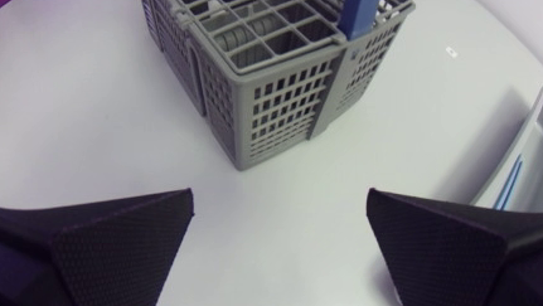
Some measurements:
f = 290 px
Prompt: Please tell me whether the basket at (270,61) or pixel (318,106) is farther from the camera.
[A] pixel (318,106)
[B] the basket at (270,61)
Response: [A] pixel (318,106)

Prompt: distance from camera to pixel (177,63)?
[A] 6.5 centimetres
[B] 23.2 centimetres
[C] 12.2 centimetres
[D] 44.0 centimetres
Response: [B] 23.2 centimetres

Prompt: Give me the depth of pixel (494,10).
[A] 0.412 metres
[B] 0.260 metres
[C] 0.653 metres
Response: [A] 0.412 metres

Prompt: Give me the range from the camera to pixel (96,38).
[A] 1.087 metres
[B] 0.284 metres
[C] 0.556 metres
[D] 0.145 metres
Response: [B] 0.284 metres

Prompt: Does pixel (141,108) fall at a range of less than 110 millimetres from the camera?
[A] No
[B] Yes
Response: [A] No

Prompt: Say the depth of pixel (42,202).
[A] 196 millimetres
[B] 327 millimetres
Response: [A] 196 millimetres

